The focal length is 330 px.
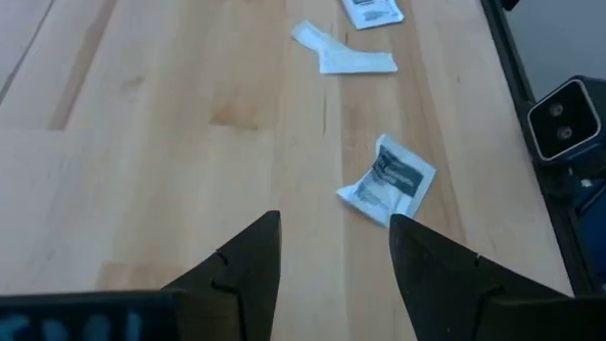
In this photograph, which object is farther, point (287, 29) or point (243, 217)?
point (287, 29)

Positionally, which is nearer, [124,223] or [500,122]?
[124,223]

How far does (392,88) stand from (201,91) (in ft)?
0.462

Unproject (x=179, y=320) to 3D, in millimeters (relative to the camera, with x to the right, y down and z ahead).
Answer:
(-14, 17, 39)

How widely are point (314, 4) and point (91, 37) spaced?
6.91 inches

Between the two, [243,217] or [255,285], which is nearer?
[255,285]

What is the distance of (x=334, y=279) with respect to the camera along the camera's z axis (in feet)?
0.611

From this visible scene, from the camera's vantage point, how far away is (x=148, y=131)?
0.215 m

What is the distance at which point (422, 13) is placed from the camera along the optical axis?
0.957ft

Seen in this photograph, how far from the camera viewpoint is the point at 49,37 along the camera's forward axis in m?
0.239

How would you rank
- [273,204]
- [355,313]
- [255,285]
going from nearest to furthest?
[255,285]
[355,313]
[273,204]

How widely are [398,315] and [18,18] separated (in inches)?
12.94

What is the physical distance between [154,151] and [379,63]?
178 millimetres

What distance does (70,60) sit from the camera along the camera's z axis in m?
0.233

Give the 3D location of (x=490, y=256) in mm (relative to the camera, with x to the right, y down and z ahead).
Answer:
(115, 53, 200)

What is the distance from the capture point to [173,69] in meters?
0.238

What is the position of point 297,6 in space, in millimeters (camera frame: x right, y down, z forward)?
(-4, -139, 280)

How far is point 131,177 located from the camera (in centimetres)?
20.1

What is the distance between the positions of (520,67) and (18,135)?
1.211 feet

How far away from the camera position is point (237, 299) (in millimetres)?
60

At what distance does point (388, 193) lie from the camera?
0.686ft

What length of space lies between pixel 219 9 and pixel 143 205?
171mm

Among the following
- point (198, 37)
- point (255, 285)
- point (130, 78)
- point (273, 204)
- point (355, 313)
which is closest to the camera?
point (255, 285)
